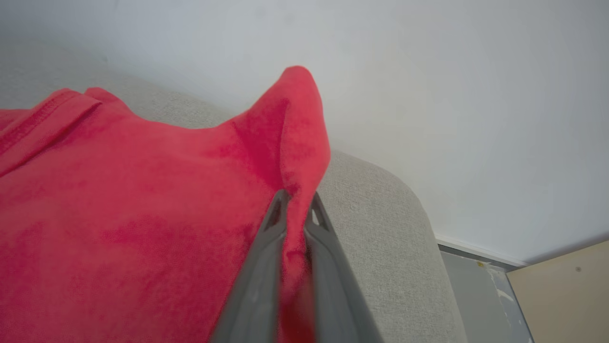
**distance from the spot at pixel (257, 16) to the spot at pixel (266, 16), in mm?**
11 millimetres

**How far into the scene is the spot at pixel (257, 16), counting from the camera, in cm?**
29.9 centimetres

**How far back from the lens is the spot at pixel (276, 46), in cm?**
32.4 centimetres

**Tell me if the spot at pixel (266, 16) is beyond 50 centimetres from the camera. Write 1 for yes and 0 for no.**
0

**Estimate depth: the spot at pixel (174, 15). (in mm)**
303 millimetres

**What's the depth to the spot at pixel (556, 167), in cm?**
45.9 centimetres

